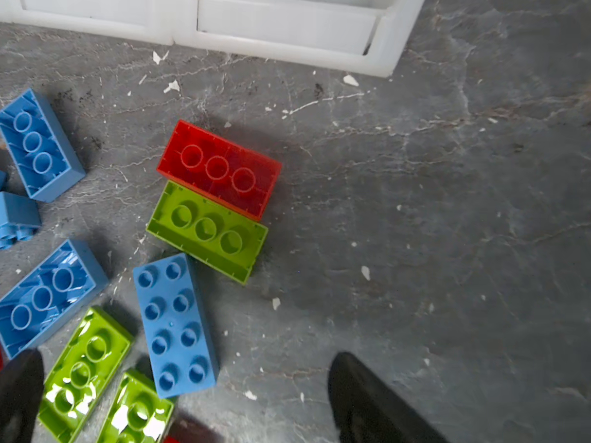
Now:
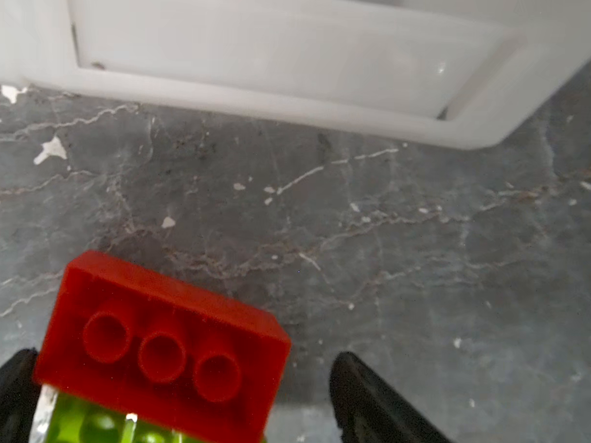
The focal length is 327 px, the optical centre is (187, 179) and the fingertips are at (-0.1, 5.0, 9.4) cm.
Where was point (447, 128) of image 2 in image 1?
[367, 60]
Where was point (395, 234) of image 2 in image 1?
[359, 140]
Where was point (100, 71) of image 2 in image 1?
[206, 33]
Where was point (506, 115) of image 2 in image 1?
[391, 50]
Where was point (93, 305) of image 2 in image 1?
[187, 141]
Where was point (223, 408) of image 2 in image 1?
[246, 200]
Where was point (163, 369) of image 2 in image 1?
[217, 174]
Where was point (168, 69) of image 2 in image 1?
[234, 32]
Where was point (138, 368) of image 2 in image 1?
[205, 172]
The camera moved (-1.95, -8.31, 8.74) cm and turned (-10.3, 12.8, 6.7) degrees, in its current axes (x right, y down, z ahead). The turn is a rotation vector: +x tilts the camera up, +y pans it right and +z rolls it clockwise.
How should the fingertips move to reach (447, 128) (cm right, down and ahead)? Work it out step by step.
In image 1: (367, 60)
Lens distortion: small
With the camera's turn undone = (367, 60) rotated by (10.3, -12.8, -6.7) degrees = (274, -14)
Disparity in x = 274 − 447 = -173 px
Pixels from centre = 274 − 187 = 87 px
Depth = (focal length × move right − pixels from centre × move ahead) / disparity = (327 × (-1.95) − 87 × 8.74) / (-173) = (-637.65 − 760.38) / (-173) = -1398.03 / (-173) = 8.1 cm
Right of the camera = (x − centre x) × depth / focal length = (447 − 187) × 8.1 / 327 = 6.4 cm
Down from the camera = (y − centre y) × depth / focal length = (128 − 179) × 8.1 / 327 = -1.3 cm
Offset = (right, down, depth) − fingertips = (6.4, -1.3, 8.1) − (-0.1, 5.0, 9.4) = (6.5, -6.3, -1.3) cm
If I closed now, would that point be between the fingertips? no
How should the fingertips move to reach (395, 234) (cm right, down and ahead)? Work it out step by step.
In image 1: (359, 140)
Lens distortion: small
With the camera's turn undone = (359, 140) rotated by (10.3, -12.8, -6.7) degrees = (271, 69)
Disparity in y = 69 − 234 = -165 px
Pixels from centre = 69 − 179 = -110 px
Depth = (focal length × move down − pixels from centre × move ahead) / disparity = (327 × (-8.31) − (-110) × 8.74) / (-165) = (-2717.37 − (-961.4)) / (-165) = -1755.97 / (-165) = 10.6 cm
Right of the camera = (x − centre x) × depth / focal length = (395 − 187) × 10.6 / 327 = 6.7 cm
Down from the camera = (y − centre y) × depth / focal length = (234 − 179) × 10.6 / 327 = 1.8 cm
Offset = (right, down, depth) − fingertips = (6.7, 1.8, 10.6) − (-0.1, 5.0, 9.4) = (6.8, -3.2, 1.2) cm
If I closed now, would that point be between the fingertips? no
